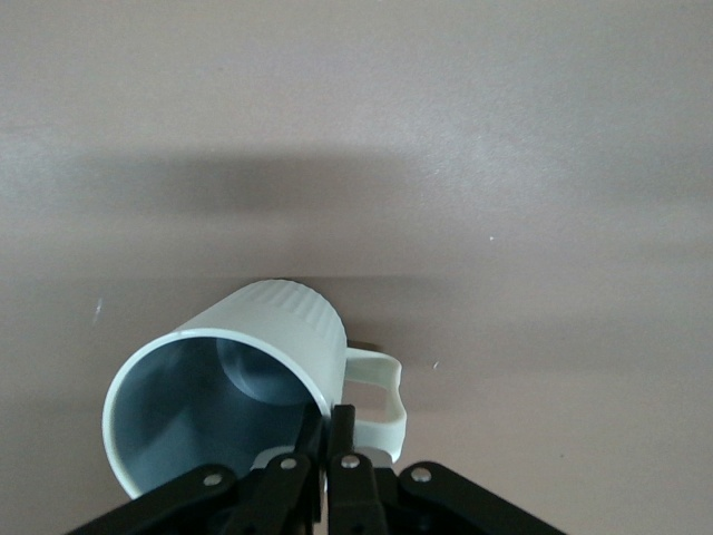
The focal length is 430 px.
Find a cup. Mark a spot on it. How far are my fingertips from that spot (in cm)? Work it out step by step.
Where the fingertips would meet: at (330, 426), depth ≈ 16.4 cm
Cup: at (218, 390), depth ≈ 22.2 cm
Forward = object depth − fingertip depth = 22.2 − 16.4 = 5.8 cm
Right of the fingertips ≈ -6.2 cm
Down from the fingertips ≈ 0.3 cm
Straight-line distance = √(forward² + right² + down²) = √(5.8² + (-6.2)² + 0.3²) = 8.5 cm
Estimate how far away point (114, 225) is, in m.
0.236
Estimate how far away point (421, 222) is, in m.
0.232
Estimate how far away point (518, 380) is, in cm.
25.0
